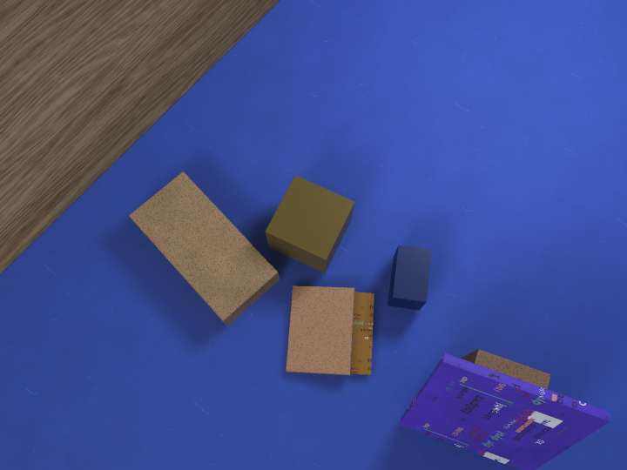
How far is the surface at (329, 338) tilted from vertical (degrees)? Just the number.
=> 82
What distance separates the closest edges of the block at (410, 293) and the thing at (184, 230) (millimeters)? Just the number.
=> 131
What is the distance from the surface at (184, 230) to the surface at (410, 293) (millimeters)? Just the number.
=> 270
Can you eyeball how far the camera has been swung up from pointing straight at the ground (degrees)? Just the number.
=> 17
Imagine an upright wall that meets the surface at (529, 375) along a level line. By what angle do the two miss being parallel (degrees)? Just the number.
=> 90
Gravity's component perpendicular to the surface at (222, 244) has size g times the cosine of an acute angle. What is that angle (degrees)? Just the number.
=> 0
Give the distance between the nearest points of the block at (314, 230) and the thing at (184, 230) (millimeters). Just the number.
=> 17
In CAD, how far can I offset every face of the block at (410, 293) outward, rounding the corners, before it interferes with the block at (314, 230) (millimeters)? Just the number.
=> 65
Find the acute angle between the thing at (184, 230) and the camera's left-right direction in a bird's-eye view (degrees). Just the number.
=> 47
